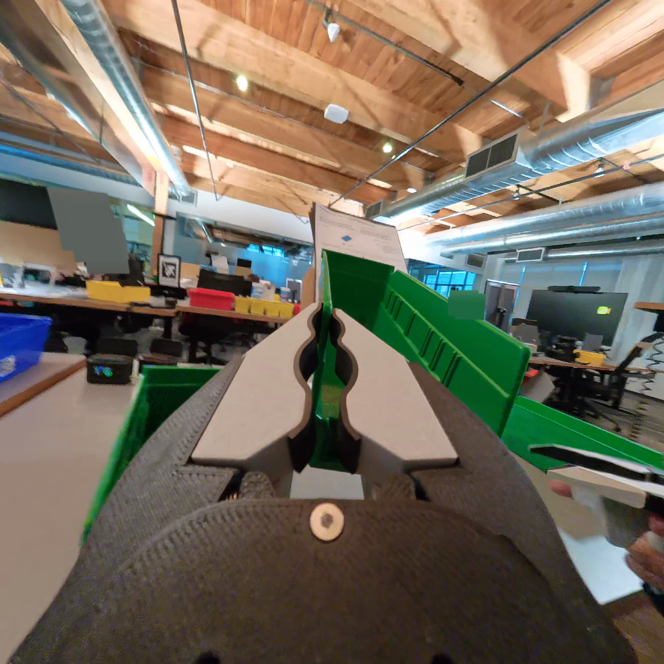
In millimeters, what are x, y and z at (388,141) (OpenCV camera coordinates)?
(820, -2756, 4040)

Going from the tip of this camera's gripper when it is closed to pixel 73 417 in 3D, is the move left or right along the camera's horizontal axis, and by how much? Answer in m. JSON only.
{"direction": "left", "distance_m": 0.424}

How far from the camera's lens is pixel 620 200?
3.91 meters

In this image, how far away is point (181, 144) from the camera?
4757 millimetres

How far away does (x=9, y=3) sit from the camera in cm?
211.1

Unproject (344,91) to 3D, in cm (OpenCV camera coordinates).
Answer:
(14.6, -271.8, 314.3)

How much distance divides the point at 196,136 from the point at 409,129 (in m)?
3.64

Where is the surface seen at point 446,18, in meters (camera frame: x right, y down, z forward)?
(0.872, -2.395, 2.126)

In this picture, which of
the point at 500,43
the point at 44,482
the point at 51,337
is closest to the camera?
the point at 44,482

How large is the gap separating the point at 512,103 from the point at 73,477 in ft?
15.20

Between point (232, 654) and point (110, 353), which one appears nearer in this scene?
point (232, 654)

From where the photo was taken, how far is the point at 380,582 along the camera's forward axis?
43 mm

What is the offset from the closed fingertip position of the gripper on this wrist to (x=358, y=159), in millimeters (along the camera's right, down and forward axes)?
(440, -2816, 4421)

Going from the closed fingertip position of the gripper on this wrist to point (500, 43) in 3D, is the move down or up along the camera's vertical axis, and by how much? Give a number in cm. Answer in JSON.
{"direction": "up", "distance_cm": 237.1}

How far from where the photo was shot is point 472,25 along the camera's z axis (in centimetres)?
219.7

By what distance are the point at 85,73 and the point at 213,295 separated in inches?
132.32

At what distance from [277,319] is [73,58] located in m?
3.51

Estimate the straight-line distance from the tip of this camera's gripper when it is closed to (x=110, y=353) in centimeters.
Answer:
69.8

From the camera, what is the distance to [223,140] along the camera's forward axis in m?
4.93

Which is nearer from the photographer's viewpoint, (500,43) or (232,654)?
(232,654)

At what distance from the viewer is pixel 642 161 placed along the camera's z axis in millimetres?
3080

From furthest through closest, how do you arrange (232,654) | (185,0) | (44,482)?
1. (185,0)
2. (44,482)
3. (232,654)

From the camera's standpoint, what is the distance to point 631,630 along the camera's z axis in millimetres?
860

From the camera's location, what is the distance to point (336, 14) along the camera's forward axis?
243.1 centimetres

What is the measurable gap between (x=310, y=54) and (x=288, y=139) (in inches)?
50.92

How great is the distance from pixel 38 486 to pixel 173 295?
2736 mm

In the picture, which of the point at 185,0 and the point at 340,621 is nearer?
the point at 340,621
